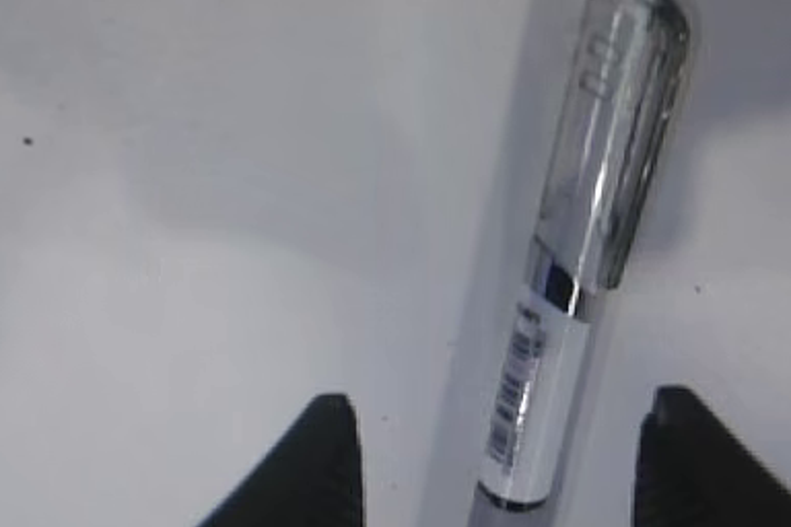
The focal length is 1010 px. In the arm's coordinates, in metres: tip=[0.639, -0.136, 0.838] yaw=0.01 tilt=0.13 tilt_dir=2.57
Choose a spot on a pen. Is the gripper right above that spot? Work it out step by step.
Pen: pixel (631, 50)
Spot straight below the gripper: (510, 300)
Offset right in the picture ≈ 0.016 m
Offset up in the picture ≈ 0.038 m
Picture right, in the arm's axes = (cos(yaw), sin(yaw)) = (cos(0.01), sin(0.01)) = (1.000, 0.010)
Picture up, in the arm's axes = (-sin(yaw), cos(yaw)) = (-0.010, 1.000)
Move = offset right * picture right + offset up * picture up = 0.016 * (1.000, 0.010) + 0.038 * (-0.010, 1.000) = (0.016, 0.038) m
Goal = tip + move = (0.639, -0.136) + (0.016, 0.038) = (0.655, -0.098) m
Length of the move = sqrt(0.016^2 + 0.038^2) = 0.041 m
Lined up (within 0.02 m)? 0.041 >= 0.02, so no
